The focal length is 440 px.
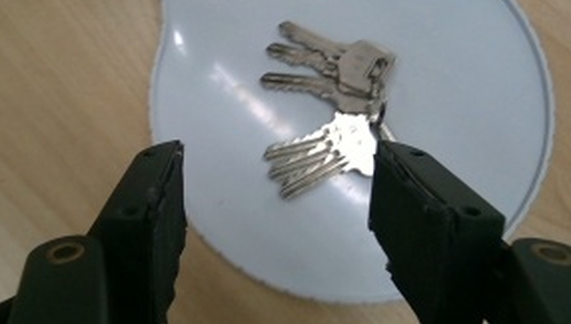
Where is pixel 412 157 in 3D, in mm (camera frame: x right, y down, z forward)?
(26, -1, 94)

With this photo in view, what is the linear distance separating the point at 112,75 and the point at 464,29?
0.526 ft

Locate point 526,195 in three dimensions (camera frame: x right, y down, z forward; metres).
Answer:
(0.097, 0.013, 0.186)

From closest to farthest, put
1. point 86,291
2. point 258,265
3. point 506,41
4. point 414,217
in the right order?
point 86,291 < point 414,217 < point 258,265 < point 506,41

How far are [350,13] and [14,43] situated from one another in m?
0.16

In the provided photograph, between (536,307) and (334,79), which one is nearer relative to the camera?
(536,307)

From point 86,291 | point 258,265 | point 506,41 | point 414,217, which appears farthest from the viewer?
point 506,41

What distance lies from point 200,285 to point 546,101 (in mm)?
165

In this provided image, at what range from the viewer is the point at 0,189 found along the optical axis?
0.19 metres

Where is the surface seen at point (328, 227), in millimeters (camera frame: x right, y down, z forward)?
(17, 26, 181)

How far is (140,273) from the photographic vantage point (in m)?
0.07

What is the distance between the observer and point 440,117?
7.53 inches

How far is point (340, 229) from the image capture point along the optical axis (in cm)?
18.1

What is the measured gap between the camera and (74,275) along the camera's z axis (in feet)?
0.20

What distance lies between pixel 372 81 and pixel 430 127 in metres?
0.03

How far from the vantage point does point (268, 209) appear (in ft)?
0.59

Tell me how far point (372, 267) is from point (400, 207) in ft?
0.32

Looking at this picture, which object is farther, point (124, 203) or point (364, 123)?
point (364, 123)

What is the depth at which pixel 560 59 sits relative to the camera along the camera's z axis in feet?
0.68

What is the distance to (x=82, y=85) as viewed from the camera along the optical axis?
0.645 feet

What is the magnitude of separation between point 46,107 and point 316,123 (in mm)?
126

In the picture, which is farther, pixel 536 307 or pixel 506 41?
pixel 506 41

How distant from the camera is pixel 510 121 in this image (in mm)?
191
